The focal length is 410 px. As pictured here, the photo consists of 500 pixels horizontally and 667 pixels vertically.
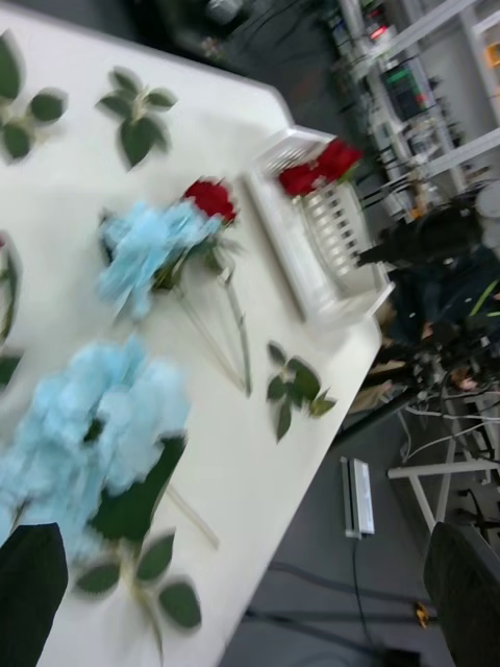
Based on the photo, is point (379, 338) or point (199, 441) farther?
point (379, 338)

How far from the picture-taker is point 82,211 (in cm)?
45.4

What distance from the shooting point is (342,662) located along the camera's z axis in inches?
72.33

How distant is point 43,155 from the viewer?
43.3cm

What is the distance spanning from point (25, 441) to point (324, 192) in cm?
84.0

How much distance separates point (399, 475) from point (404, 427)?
536mm

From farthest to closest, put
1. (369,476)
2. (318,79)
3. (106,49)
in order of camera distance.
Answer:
(318,79)
(369,476)
(106,49)

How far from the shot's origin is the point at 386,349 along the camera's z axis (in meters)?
1.23

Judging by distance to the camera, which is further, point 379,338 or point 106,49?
point 379,338

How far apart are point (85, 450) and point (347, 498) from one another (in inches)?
89.13

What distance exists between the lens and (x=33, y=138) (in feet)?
1.40

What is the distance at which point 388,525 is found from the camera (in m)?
2.62

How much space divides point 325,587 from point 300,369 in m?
1.68

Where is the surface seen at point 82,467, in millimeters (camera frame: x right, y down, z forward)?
(-115, 93, 283)

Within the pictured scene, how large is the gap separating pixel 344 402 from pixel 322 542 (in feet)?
4.81

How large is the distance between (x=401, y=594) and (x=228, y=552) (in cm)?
258.2

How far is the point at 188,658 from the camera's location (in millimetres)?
398

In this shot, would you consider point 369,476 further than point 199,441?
Yes

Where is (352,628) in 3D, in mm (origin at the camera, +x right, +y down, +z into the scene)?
(511, 1443, 1972)

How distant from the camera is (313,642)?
172.2 cm

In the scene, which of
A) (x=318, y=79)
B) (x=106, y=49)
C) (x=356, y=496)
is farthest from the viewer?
(x=318, y=79)

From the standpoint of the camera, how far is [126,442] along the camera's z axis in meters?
0.28

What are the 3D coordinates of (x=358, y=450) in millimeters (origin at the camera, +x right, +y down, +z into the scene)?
(707, 747, 2599)
